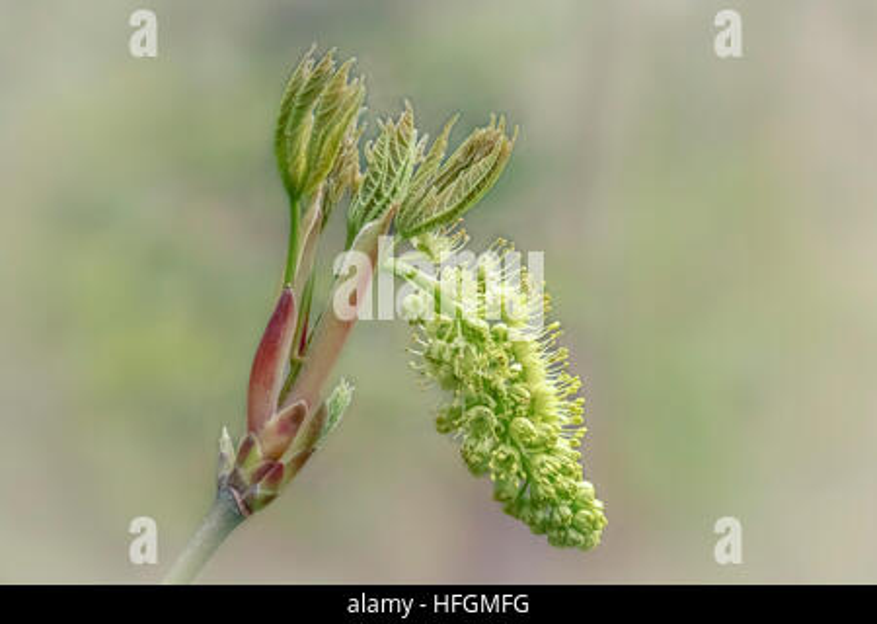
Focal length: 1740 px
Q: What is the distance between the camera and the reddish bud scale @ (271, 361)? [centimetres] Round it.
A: ~34 centimetres
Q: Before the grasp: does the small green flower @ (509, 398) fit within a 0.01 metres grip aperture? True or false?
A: false
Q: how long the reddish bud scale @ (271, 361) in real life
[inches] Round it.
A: ~1 inch
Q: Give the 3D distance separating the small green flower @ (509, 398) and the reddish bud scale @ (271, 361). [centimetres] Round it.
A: ~5 centimetres
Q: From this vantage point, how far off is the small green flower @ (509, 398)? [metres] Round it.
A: ~0.36 metres
